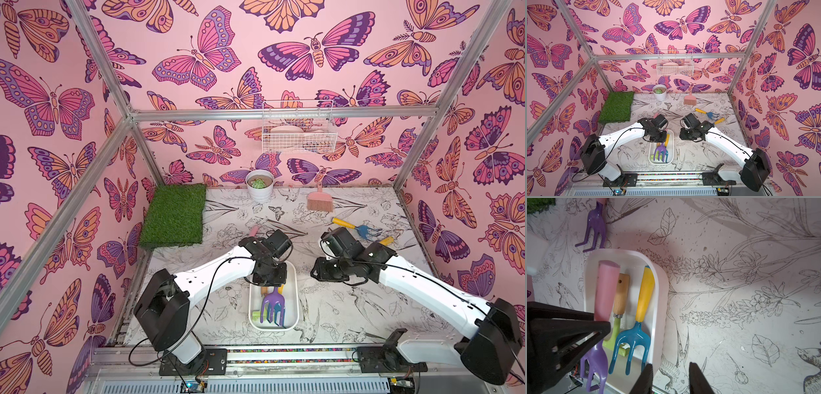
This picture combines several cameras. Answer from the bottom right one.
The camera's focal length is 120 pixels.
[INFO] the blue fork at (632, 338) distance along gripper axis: 12.6 cm.
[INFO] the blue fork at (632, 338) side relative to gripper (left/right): Left.
